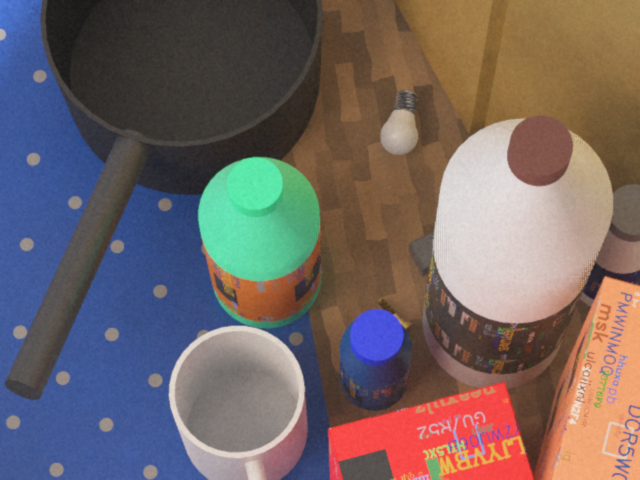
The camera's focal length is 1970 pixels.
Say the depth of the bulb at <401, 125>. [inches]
48.7 inches
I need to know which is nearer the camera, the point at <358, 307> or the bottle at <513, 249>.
the bottle at <513, 249>
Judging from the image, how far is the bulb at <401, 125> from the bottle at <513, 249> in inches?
11.0 inches
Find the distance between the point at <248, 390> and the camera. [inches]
47.5 inches
